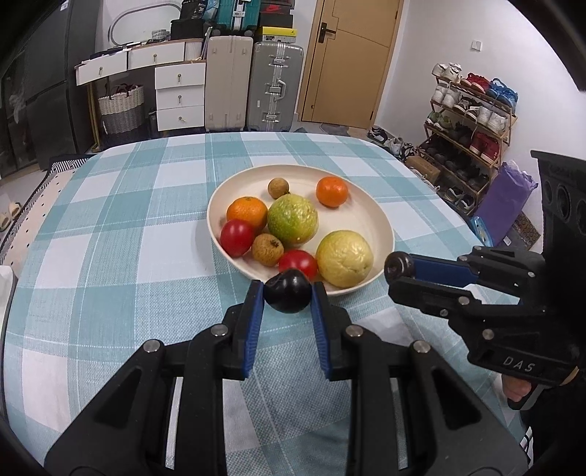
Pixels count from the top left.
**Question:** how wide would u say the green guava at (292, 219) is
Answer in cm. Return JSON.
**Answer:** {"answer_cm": 5.2}

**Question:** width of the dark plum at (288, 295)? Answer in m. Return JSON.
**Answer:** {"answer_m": 0.024}

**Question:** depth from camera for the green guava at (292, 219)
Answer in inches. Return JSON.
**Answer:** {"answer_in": 8.3}

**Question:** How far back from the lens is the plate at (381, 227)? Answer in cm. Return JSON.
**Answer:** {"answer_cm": 26.5}

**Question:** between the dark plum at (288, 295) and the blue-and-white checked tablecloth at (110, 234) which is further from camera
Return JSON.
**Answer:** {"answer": "blue-and-white checked tablecloth"}

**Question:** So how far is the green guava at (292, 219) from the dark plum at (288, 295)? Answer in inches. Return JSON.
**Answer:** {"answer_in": 4.3}

